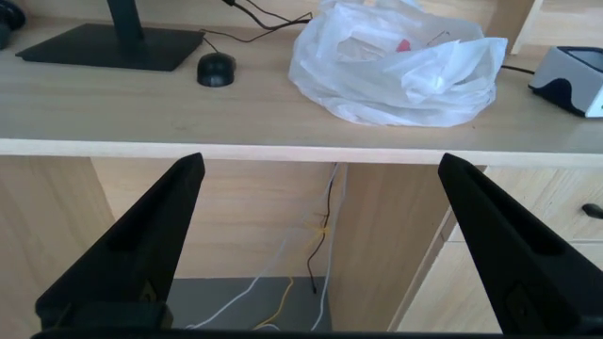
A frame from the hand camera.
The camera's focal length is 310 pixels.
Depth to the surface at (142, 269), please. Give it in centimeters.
7.7 cm
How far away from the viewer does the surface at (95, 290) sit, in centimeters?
6.9 cm
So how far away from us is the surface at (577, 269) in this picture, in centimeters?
7.5 cm
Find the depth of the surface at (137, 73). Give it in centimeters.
44.7 cm
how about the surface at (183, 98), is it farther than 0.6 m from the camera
nope
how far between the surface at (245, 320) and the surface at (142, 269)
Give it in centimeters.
117.9 cm
